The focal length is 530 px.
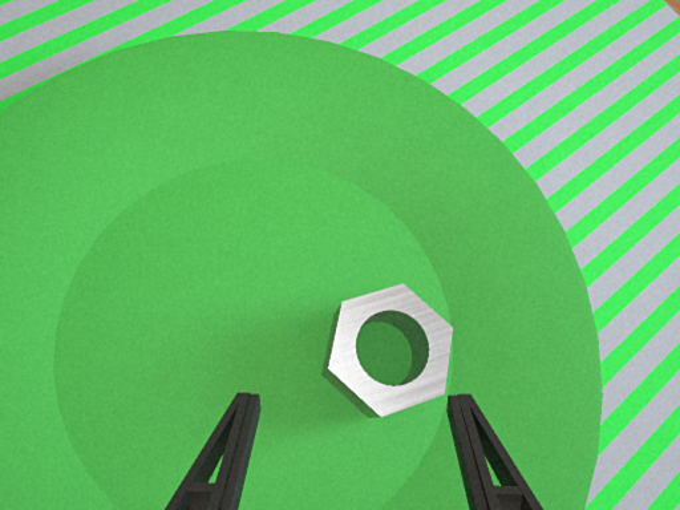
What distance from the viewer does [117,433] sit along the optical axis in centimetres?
17.2

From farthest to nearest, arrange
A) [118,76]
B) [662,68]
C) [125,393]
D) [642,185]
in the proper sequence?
[662,68], [642,185], [118,76], [125,393]

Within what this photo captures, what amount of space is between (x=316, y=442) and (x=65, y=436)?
0.264ft

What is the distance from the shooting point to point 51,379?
0.569 ft

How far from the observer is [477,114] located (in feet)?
0.779

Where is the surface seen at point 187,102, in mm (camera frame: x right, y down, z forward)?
(-59, -59, 205)

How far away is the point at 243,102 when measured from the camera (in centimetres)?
20.9

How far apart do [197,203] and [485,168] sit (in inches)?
4.48

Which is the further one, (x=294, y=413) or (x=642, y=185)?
(x=642, y=185)

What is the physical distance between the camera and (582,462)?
180mm

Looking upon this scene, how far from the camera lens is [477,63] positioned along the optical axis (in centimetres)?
24.7

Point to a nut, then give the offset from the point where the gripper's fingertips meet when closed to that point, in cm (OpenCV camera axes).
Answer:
(420, 339), offset (2.5, 0.0, 7.9)

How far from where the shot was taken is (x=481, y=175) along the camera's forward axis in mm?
212

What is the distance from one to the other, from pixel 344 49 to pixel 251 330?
0.119 meters

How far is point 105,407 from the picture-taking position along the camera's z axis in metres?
0.174

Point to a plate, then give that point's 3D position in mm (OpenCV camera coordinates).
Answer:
(241, 268), at (-36, 5, 195)

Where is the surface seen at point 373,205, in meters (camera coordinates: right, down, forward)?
(0.013, -0.020, 0.211)

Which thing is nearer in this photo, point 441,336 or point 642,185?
point 441,336

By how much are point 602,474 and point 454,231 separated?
0.105 m
